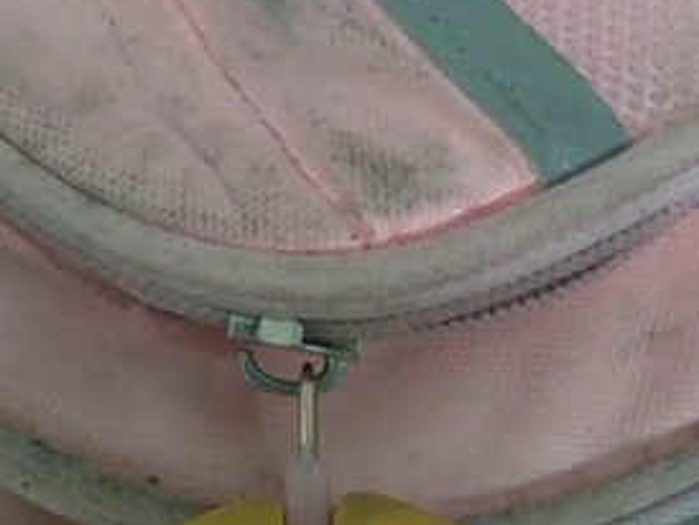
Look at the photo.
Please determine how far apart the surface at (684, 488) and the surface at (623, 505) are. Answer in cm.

Just about 0.7 cm.

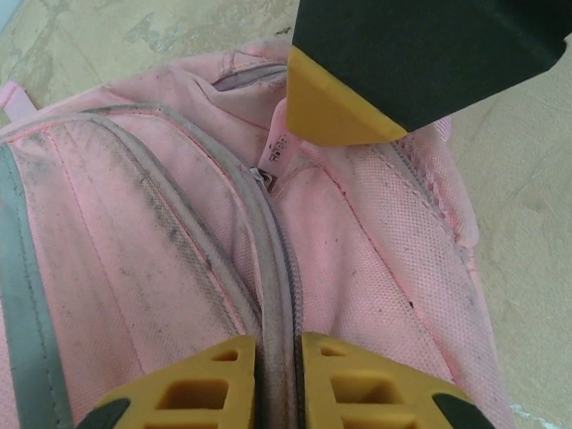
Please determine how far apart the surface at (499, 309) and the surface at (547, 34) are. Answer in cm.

Just about 13.9 cm.

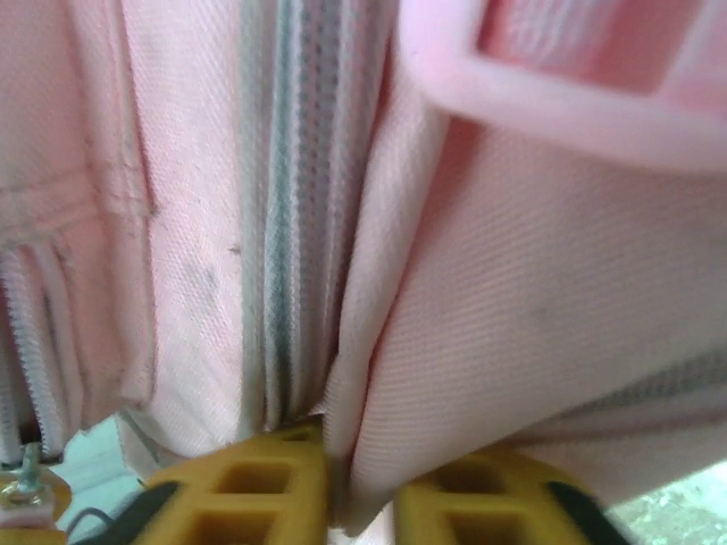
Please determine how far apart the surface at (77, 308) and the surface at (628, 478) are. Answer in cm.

Just about 12.9 cm.

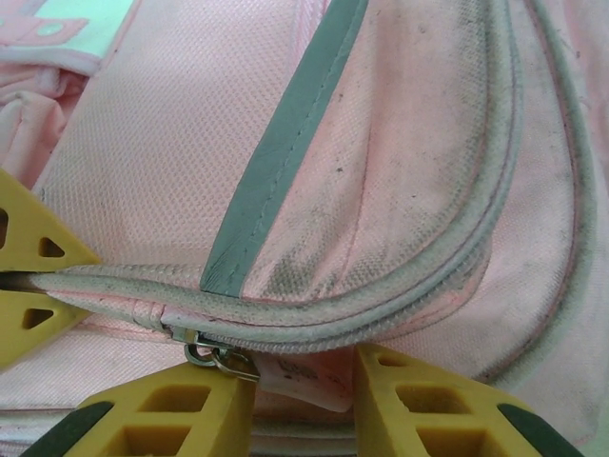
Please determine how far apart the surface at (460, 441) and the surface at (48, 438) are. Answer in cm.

Just about 6.4 cm.

